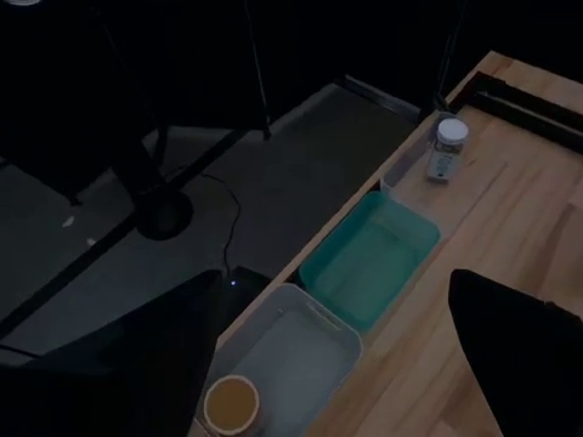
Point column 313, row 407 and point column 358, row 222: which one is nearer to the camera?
point column 313, row 407
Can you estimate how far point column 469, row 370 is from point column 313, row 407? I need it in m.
0.212
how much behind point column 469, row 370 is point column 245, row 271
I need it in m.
0.514
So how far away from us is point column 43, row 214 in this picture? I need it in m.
1.825
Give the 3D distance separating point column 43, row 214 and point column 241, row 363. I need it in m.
1.683
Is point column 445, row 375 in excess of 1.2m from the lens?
No.
